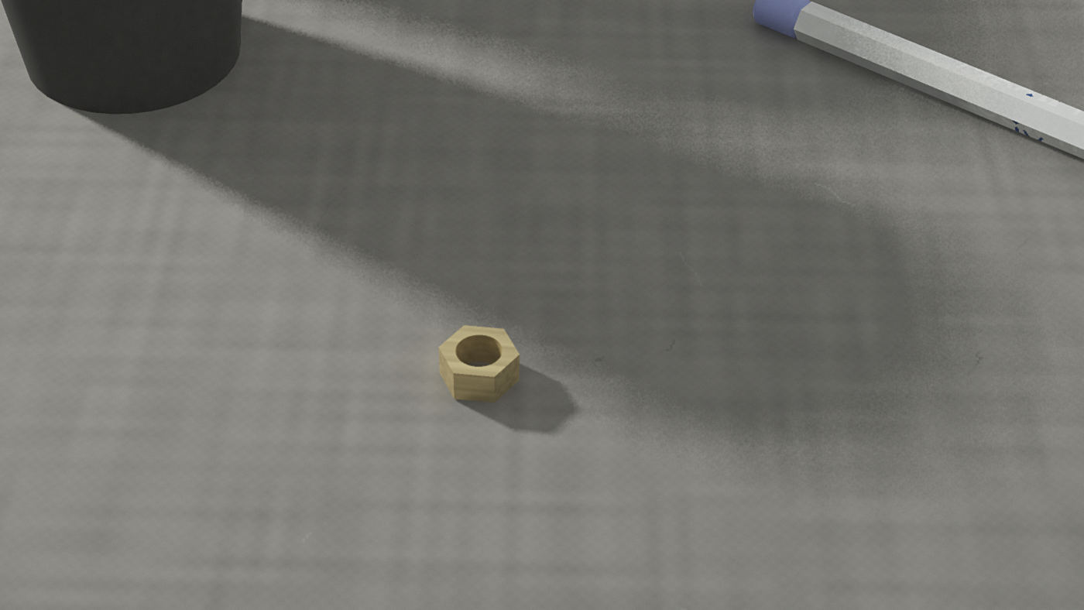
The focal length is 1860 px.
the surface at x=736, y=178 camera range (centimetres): 38.7
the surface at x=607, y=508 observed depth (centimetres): 31.8
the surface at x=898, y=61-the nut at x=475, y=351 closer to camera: nut at x=475, y=351
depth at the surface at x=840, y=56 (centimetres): 41.9
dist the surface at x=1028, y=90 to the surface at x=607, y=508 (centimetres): 14.6
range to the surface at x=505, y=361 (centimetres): 33.5
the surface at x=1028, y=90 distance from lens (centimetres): 39.7
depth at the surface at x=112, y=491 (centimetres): 32.0
